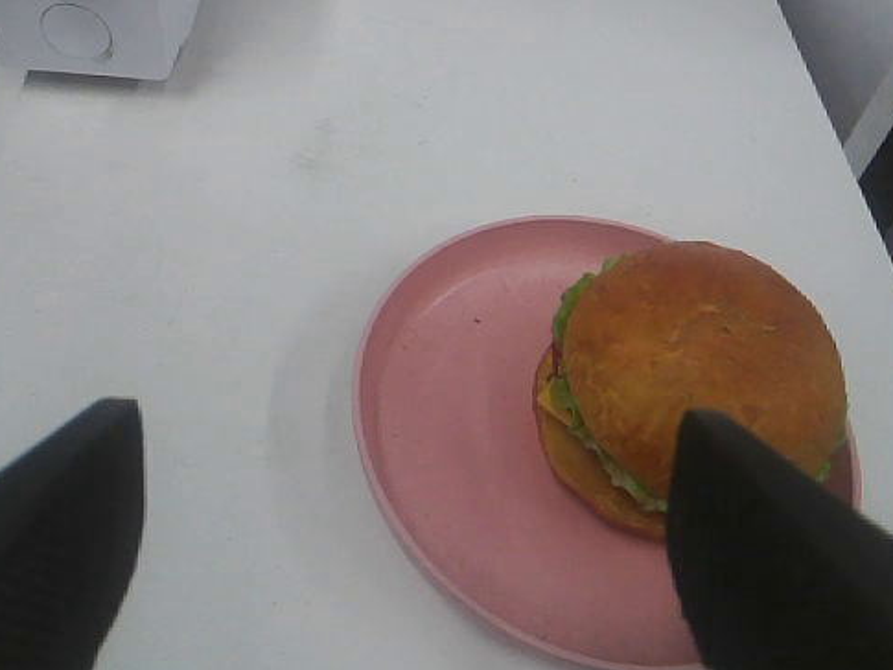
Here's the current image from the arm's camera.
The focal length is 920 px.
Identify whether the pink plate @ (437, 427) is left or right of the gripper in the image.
right
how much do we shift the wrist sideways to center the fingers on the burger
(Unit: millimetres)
Around 96 mm to the right.
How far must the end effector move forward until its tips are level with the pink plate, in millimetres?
229 mm or so.
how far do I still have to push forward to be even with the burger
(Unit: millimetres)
Approx. 167 mm.
